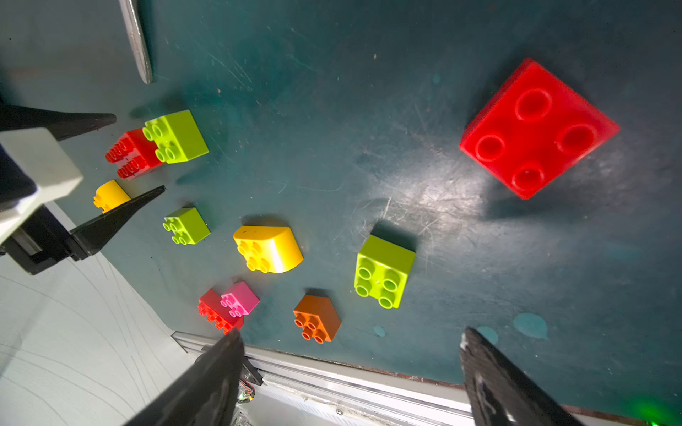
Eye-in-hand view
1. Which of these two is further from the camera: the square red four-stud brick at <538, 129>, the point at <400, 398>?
The point at <400, 398>.
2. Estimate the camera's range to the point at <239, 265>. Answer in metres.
0.267 m.
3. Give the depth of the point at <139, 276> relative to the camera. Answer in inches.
20.2 in.
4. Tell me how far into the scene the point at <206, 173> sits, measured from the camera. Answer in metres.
0.210 m.
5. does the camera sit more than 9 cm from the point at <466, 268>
Yes.
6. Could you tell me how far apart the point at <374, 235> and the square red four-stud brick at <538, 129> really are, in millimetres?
97 mm.
